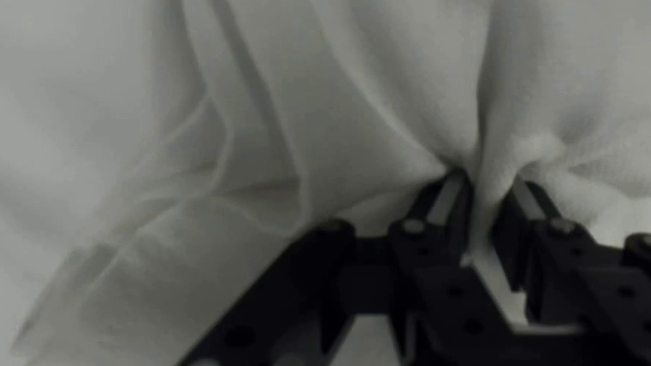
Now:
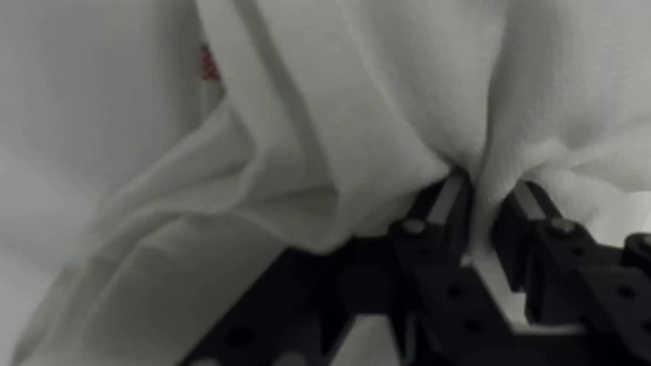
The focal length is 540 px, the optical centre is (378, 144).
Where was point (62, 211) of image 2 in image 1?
out of view
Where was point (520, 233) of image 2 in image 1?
on the gripper
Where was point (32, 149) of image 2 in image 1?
out of view
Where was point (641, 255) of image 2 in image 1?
on the gripper
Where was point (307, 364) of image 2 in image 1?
on the gripper
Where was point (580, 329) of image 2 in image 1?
on the gripper
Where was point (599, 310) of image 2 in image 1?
on the gripper
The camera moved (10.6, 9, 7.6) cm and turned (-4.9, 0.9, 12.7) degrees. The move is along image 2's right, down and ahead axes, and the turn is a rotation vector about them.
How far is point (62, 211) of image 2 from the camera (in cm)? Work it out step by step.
In image 1: out of view, so can't triangulate
Depth: about 14.4 cm
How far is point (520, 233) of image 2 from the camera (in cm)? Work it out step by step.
In image 1: it moves with the camera, so can't triangulate
Depth: about 13.2 cm
